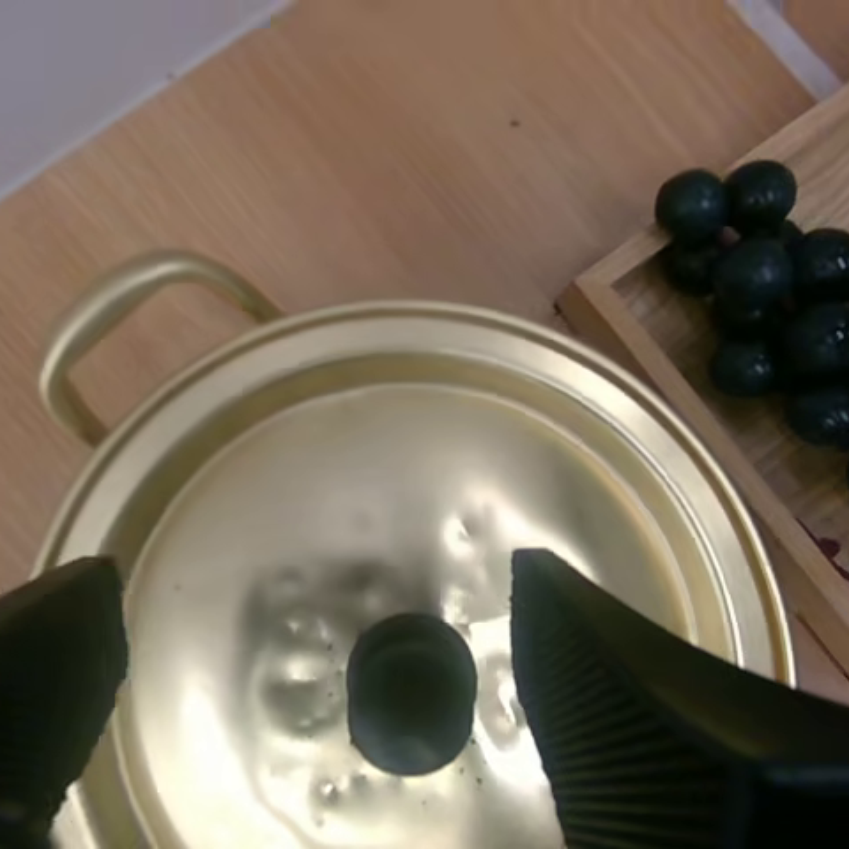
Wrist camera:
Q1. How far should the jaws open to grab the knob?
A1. I'd estimate 2.4 cm.

